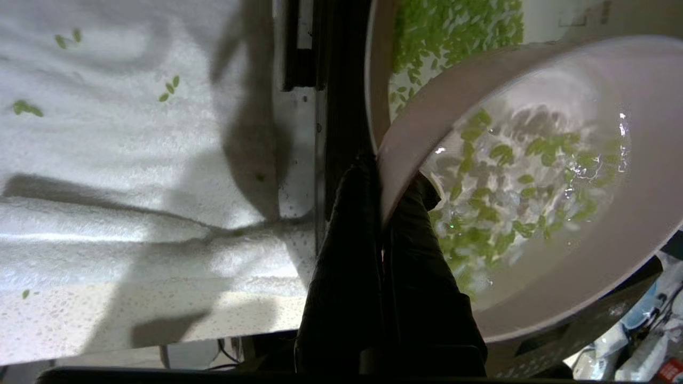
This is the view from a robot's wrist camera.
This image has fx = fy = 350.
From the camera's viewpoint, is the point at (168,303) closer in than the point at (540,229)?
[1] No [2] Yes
1
